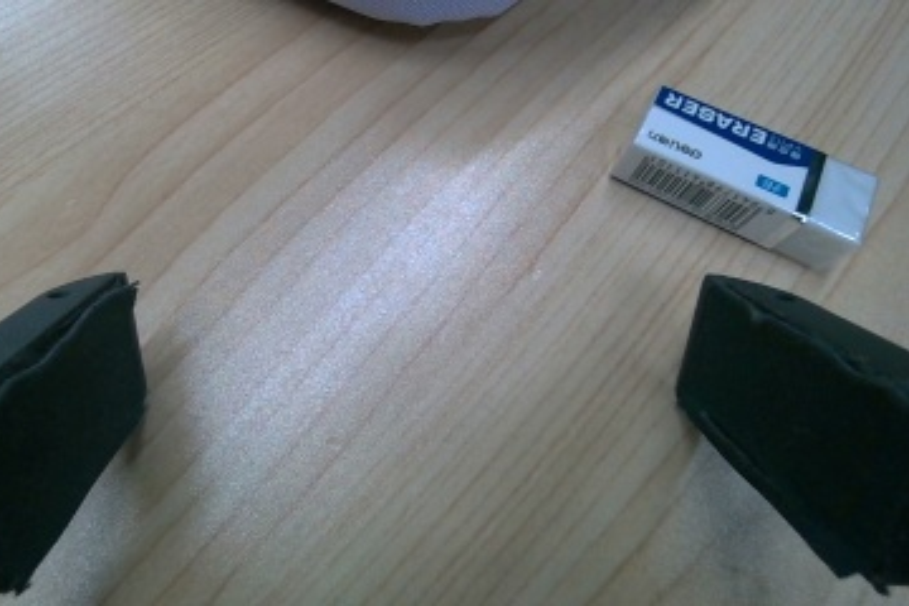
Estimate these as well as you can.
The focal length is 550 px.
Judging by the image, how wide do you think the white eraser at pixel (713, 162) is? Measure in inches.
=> 0.8 inches
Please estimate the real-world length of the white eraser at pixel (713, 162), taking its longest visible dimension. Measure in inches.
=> 1.7 inches
